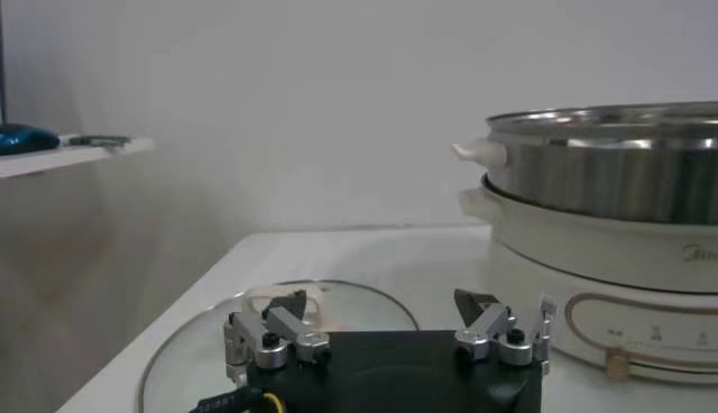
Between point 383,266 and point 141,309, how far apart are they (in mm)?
632

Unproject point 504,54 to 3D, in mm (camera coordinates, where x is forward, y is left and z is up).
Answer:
(633, -250, 272)

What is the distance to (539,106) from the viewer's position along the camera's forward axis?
0.656 m

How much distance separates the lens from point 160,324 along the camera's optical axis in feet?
1.516

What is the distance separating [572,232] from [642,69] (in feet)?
1.649

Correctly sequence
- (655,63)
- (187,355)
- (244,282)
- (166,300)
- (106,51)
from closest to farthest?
(187,355) → (244,282) → (655,63) → (106,51) → (166,300)

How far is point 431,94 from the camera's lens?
66.6cm

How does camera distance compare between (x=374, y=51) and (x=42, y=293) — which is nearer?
(x=374, y=51)

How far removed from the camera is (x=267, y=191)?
75.1cm

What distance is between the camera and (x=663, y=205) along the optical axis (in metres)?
0.267

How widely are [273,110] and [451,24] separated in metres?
0.352

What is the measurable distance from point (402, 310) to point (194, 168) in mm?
533

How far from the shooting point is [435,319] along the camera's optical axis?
0.435 m

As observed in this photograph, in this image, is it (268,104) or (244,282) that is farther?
(268,104)

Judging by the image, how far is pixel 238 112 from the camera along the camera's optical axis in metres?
0.708

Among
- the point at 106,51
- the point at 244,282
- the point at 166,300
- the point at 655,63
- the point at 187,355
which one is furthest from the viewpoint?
the point at 166,300

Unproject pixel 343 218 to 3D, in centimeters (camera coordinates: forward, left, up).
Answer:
(75.5, 3.1, -1.1)

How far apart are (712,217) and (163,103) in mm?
807

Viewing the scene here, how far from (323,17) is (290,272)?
441 millimetres

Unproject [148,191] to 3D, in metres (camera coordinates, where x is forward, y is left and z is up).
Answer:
(0.772, 0.441, 0.045)

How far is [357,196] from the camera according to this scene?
0.739 metres

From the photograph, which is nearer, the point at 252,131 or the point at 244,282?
the point at 244,282

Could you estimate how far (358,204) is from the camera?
74.3 cm
